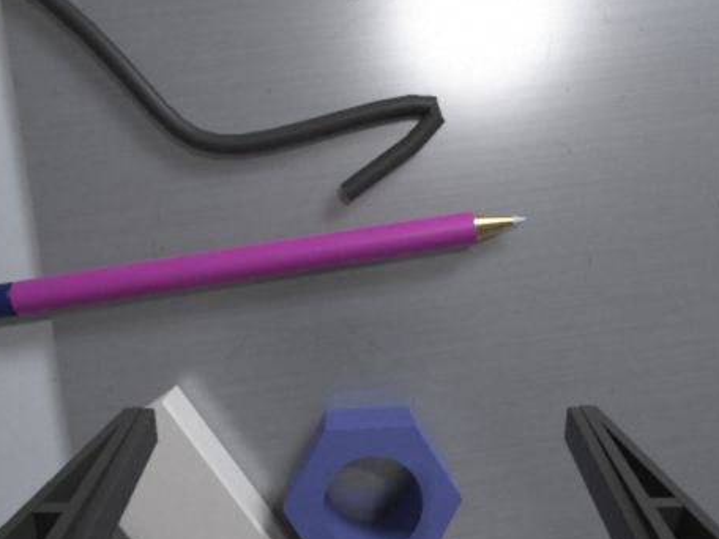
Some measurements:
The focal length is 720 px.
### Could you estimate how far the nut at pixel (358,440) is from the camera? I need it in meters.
Somewhere near 0.176 m.

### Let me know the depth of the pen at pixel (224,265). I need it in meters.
About 0.183 m from the camera.

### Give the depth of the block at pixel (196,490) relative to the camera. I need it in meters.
Estimated at 0.179 m.

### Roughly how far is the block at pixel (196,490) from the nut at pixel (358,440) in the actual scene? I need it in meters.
Around 0.042 m, point to point.

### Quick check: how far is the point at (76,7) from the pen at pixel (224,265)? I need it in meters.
They're about 0.077 m apart.

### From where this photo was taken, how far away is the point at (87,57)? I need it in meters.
Looks like 0.187 m.

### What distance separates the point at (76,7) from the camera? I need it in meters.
It's roughly 0.187 m from the lens.

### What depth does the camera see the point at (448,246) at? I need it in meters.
Somewhere near 0.187 m.

